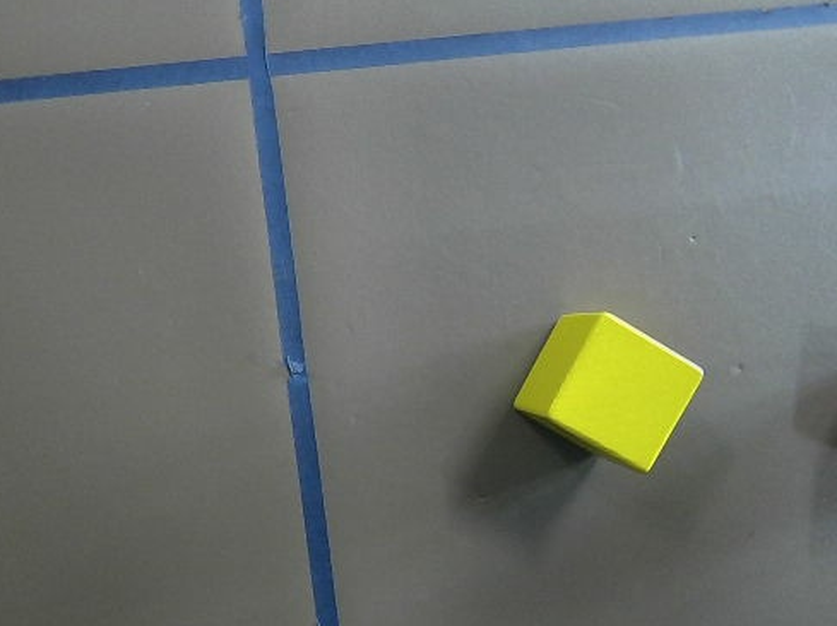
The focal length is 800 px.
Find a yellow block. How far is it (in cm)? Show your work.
Pixel: (605, 383)
Edges: (543, 350), (677, 423)
Apparent size = sqrt((677 - 543)^2 + (423 - 350)^2) = 153 px
Physical size: about 6.3 cm
Distance from the camera = focal length * physical size / apparent size = 800 * 6.3 / 153 = 32.9 cm
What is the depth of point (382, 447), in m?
0.360
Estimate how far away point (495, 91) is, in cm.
35.6
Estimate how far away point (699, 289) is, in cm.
36.8
